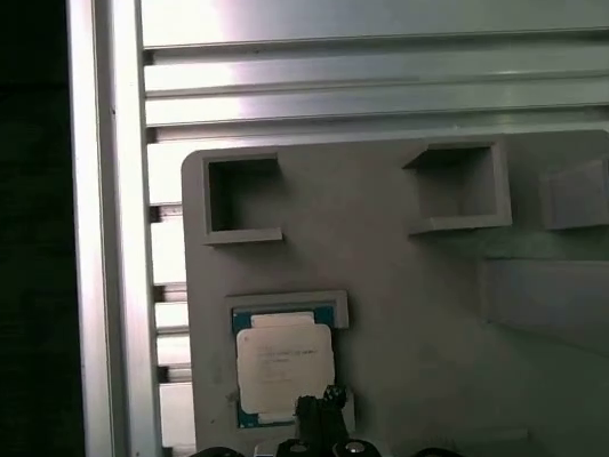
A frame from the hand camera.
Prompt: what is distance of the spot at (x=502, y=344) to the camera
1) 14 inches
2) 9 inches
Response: 2

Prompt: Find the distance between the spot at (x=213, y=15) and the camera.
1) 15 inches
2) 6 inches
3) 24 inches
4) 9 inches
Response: 4

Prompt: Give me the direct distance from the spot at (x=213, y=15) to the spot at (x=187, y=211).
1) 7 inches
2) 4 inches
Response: 2

